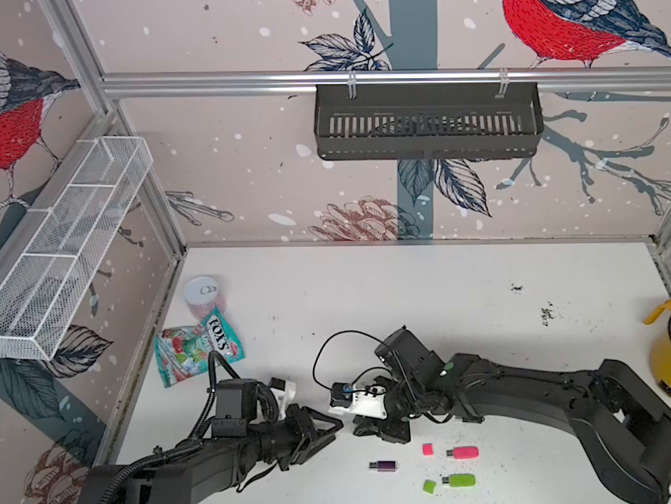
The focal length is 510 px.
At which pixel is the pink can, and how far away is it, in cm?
(203, 295), 107.5 cm
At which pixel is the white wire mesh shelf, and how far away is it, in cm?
(59, 246), 80.0 cm
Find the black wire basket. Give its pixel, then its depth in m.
(408, 120), 1.081 m
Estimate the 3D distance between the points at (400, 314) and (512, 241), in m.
0.37
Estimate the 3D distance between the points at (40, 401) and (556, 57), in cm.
106.5
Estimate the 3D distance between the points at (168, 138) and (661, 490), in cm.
105.6
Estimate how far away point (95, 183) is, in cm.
89.8
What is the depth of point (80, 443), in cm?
91.0
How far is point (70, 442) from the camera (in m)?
0.88
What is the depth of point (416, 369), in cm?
73.4
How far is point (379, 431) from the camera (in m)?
0.78
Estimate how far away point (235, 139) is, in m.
1.07
